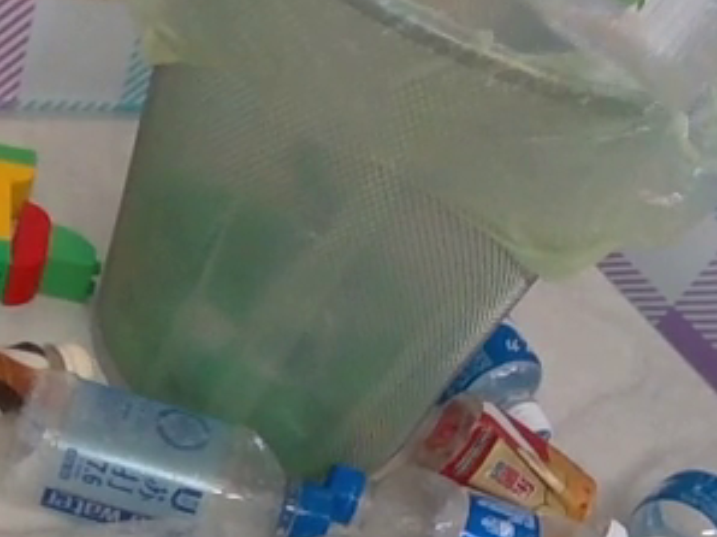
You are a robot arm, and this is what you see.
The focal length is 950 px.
Prompt: distance from camera to the bin located at 326,198? (in m) Number only.
Response: 0.397

Prompt: Estimate depth: the surface at 63,441. (in m) Number only.
Response: 0.419

Prompt: Is the surface at 520,25 at less than 1 m from the camera?
Response: yes

